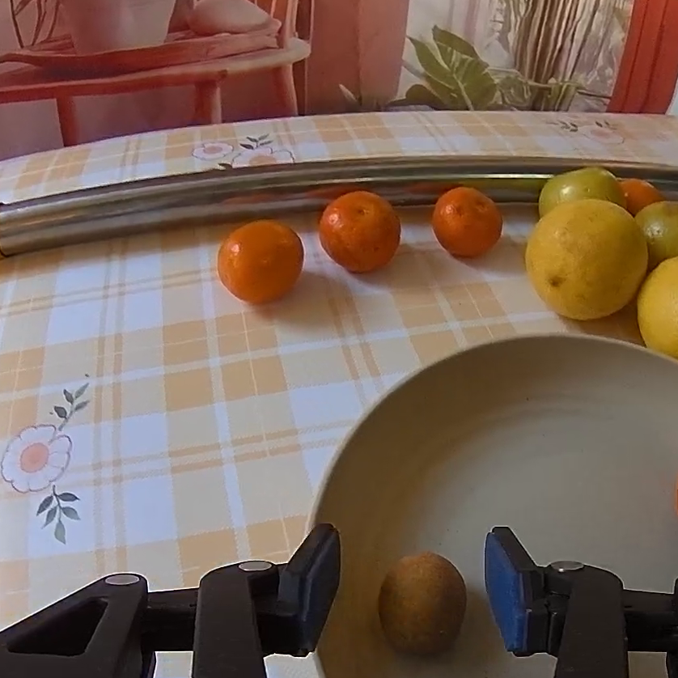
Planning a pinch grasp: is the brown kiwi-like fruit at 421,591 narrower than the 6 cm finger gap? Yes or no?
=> Yes
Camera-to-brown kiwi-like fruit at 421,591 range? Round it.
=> 16 cm
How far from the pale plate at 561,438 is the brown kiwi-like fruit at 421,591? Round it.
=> 9 cm
